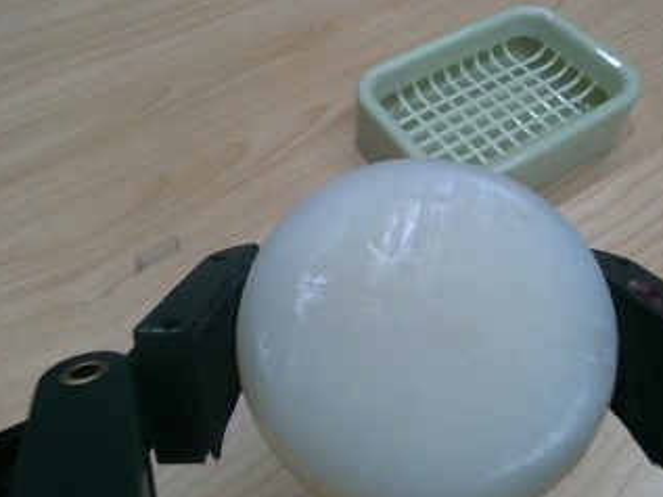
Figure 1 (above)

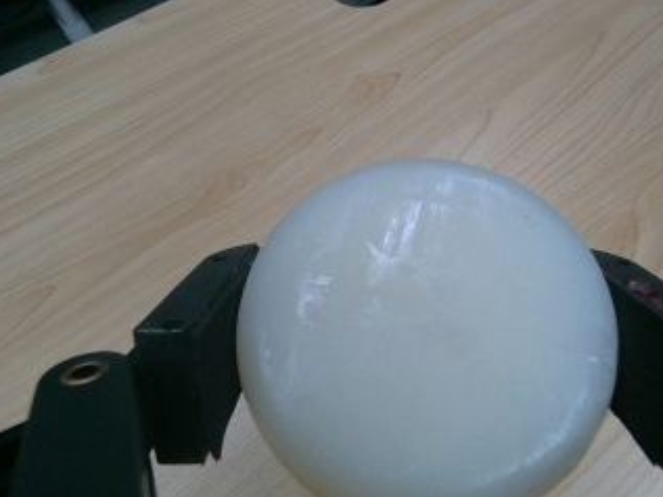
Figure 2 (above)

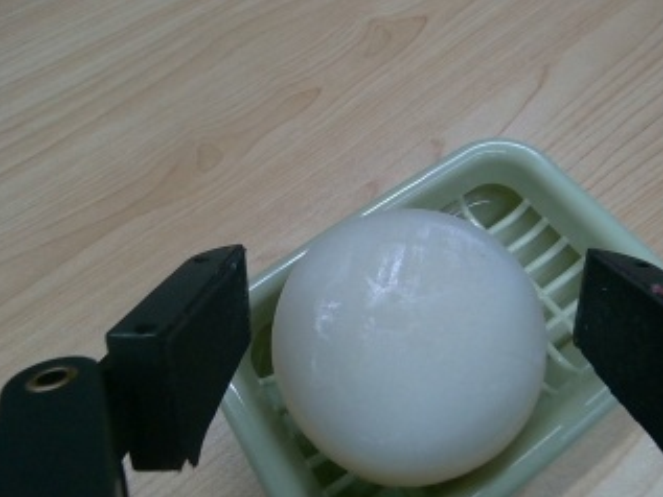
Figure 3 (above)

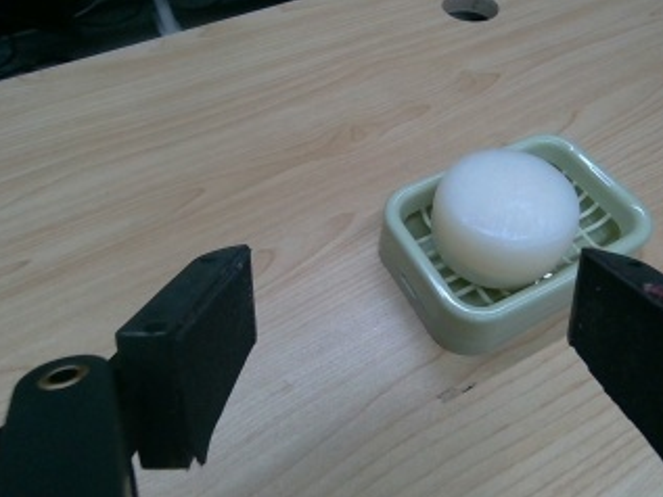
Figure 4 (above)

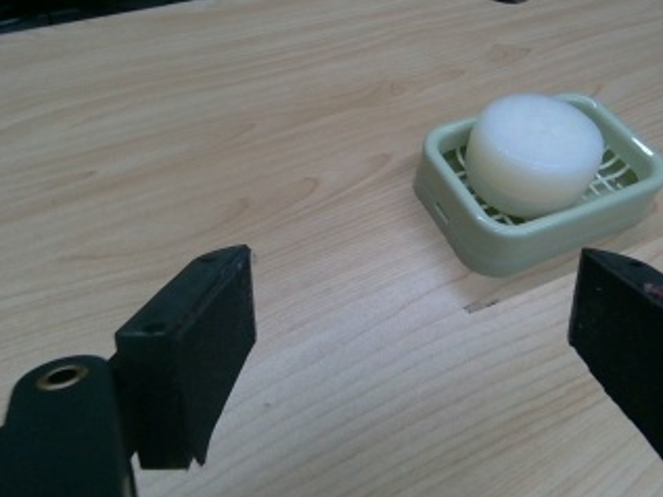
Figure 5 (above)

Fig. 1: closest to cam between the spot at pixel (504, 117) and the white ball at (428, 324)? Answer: white ball at (428, 324)
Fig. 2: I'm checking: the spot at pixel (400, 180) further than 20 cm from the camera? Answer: no
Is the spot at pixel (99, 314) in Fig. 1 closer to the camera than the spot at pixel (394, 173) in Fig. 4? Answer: yes
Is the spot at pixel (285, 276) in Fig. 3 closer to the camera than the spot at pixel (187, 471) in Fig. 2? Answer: yes
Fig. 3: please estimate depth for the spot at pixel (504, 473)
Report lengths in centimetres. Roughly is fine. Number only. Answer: 10
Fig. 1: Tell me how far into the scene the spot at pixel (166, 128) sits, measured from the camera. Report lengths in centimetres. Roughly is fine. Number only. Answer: 25
